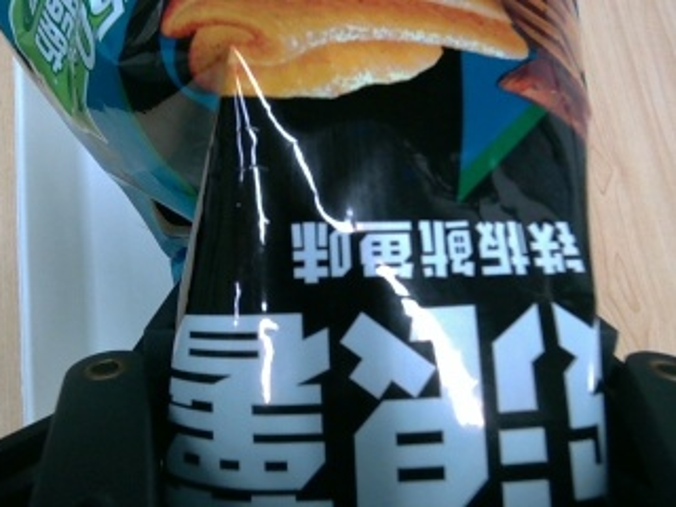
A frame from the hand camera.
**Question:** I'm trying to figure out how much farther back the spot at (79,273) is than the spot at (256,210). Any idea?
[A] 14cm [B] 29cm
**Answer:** A

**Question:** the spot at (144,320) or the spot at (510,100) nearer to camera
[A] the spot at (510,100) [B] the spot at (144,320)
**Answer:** A

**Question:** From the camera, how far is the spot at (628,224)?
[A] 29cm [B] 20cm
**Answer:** A

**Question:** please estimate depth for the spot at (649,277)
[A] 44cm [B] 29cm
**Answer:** B

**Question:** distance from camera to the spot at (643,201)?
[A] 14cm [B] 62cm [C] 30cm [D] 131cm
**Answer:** C

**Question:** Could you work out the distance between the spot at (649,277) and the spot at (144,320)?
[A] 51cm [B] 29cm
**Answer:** B

